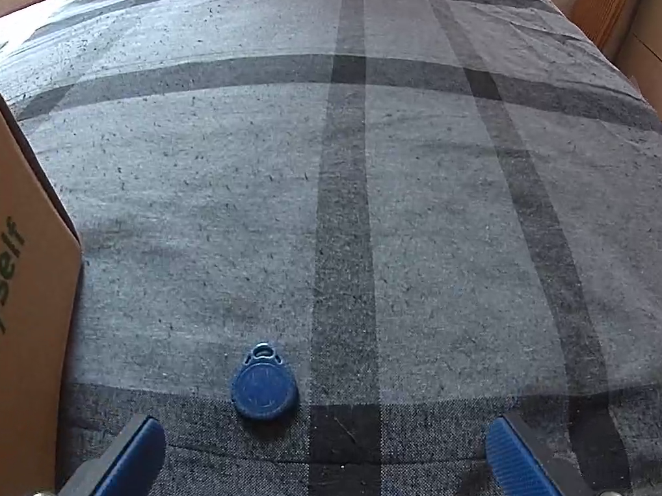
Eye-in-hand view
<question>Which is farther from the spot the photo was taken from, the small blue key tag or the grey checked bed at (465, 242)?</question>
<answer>the grey checked bed</answer>
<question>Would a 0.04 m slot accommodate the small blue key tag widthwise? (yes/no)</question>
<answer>yes</answer>
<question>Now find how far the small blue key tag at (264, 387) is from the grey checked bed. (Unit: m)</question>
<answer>approx. 0.123 m</answer>
